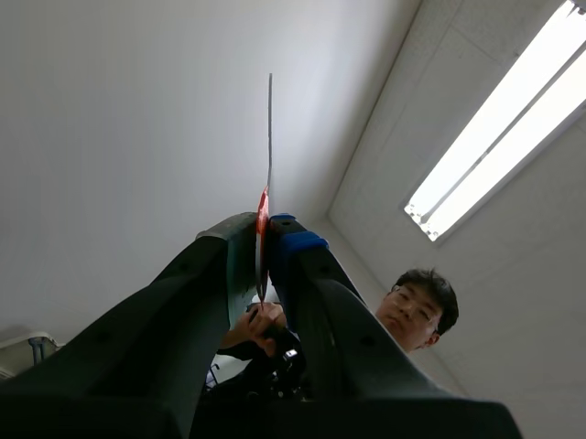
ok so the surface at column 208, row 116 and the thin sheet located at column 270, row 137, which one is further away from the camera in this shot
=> the thin sheet located at column 270, row 137
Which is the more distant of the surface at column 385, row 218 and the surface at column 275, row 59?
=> the surface at column 385, row 218
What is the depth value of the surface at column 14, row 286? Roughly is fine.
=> 144 centimeters
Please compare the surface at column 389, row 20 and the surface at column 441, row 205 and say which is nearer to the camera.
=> the surface at column 389, row 20
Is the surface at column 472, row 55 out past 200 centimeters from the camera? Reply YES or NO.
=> NO
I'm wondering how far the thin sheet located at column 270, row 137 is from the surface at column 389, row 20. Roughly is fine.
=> 73 centimeters
